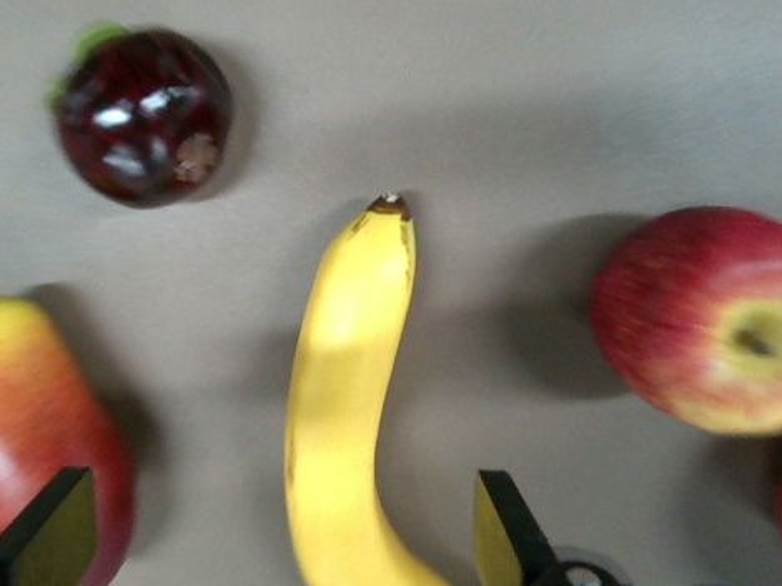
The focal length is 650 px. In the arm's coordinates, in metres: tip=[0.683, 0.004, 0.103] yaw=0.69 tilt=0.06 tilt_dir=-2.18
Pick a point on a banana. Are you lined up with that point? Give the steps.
Banana: pixel (345, 420)
Going straight down, the gripper lands at: (306, 416)
Gap right in the picture ≈ 0.014 m
Gap up in the picture ≈ -0.001 m
Picture right, in the arm's axes = (cos(yaw), sin(yaw)) = (cos(0.69), sin(0.69)) = (0.771, 0.637)
Picture up, in the arm's axes = (-sin(yaw), cos(yaw)) = (-0.637, 0.771)
Move = gap right * picture right + gap up * picture up = 0.014 * (0.771, 0.637) + (-0.001) * (-0.637, 0.771) = (0.011, 0.008) m
New position = tip + move = (0.683, 0.004) + (0.011, 0.008) = (0.694, 0.012) m
Distance to move = sqrt(0.011^2 + 0.008^2) = 0.014 m
Lined up (within 0.02 m)? 0.014 < 0.02, so yes
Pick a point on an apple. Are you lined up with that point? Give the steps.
Apple: pixel (726, 320)
Going straight down, the gripper lands at: (306, 416)
Gap right in the picture ≈ 0.128 m
Gap up in the picture ≈ 0.039 m
Picture right, in the arm's axes = (cos(yaw), sin(yaw)) = (cos(0.69), sin(0.69)) = (0.771, 0.637)
Picture up, in the arm's axes = (-sin(yaw), cos(yaw)) = (-0.637, 0.771)
Move = gap right * picture right + gap up * picture up = 0.128 * (0.771, 0.637) + 0.039 * (-0.637, 0.771) = (0.074, 0.112) m
New position = tip + move = (0.683, 0.004) + (0.074, 0.112) = (0.757, 0.116) m
Distance to move = sqrt(0.074^2 + 0.112^2) = 0.134 m
Lined up (within 0.02 m)? 0.134 >= 0.02, so no
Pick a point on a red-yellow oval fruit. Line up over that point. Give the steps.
Red-yellow oval fruit: pixel (14, 428)
Going straight down, the gripper lands at: (306, 416)
Gap right in the picture ≈ -0.099 m
Gap up in the picture ≈ 0.000 m
Picture right, in the arm's axes = (cos(yaw), sin(yaw)) = (cos(0.69), sin(0.69)) = (0.771, 0.637)
Picture up, in the arm's axes = (-sin(yaw), cos(yaw)) = (-0.637, 0.771)
Move = gap right * picture right + gap up * picture up = -0.099 * (0.771, 0.637) + 0.000 * (-0.637, 0.771) = (-0.076, -0.063) m
New position = tip + move = (0.683, 0.004) + (-0.076, -0.063) = (0.607, -0.059) m
Distance to move = sqrt((-0.076)^2 + (-0.063)^2) = 0.099 m
Lined up already (within 0.02 m)? 0.099 >= 0.02, so no
